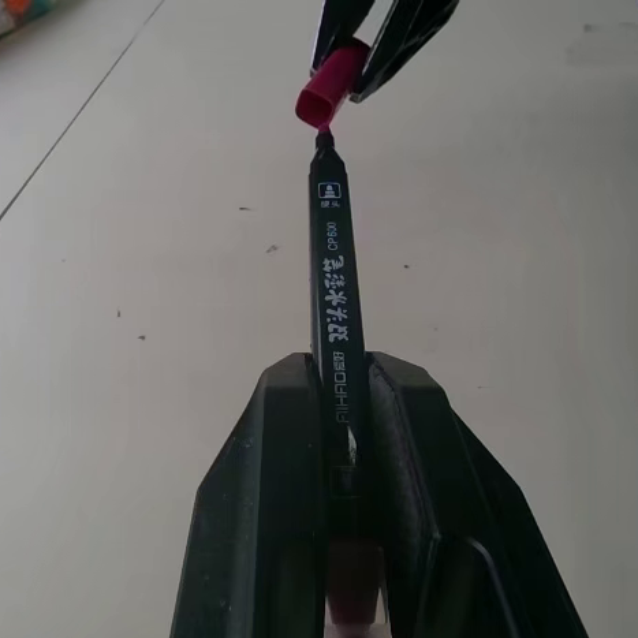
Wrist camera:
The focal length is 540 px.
The cap at x=329, y=90 is roughly 0.4 inches across.
In this photo, of the marker at x=329, y=275 and the cap at x=329, y=90, the one closer to the camera is the marker.
